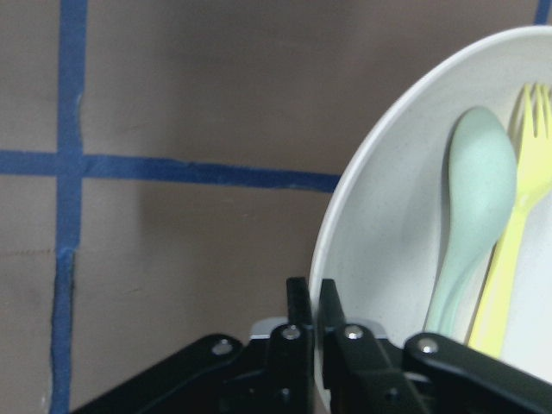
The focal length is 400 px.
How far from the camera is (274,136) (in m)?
0.202

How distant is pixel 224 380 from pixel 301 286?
0.051 metres

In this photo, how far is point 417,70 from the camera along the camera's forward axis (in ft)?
0.722

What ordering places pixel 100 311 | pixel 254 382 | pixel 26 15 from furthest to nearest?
pixel 100 311, pixel 26 15, pixel 254 382

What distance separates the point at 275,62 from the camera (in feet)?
0.638

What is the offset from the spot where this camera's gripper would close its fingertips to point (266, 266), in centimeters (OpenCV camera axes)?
(-2.0, -0.6, 5.6)

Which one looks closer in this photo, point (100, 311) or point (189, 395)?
point (189, 395)

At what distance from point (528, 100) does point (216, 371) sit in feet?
0.541

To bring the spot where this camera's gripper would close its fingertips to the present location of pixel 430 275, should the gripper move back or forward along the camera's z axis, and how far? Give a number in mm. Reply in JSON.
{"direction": "forward", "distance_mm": 24}

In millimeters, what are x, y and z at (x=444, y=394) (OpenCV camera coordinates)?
(40, 46, 99)

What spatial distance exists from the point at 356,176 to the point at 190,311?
0.116 meters

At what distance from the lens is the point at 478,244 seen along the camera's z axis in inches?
6.73

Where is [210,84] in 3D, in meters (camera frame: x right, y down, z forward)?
(-0.034, -0.056, 0.187)

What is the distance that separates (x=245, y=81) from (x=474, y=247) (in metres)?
0.127

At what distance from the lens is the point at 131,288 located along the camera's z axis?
0.195 meters

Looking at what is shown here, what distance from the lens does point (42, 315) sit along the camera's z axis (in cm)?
18.5

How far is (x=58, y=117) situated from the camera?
17.0cm

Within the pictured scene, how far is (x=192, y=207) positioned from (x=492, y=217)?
0.441ft

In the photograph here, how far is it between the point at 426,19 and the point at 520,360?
0.187 metres

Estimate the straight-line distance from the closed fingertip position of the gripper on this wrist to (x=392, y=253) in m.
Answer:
0.042

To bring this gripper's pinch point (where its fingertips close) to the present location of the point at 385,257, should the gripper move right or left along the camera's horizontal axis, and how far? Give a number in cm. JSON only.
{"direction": "right", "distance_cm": 3.3}

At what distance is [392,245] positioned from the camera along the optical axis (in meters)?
0.173

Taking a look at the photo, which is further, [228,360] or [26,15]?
[26,15]

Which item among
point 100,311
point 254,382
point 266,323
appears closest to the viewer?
point 254,382

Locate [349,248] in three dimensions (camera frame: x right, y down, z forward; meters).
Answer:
(0.027, 0.017, 0.162)

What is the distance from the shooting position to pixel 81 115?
173 mm
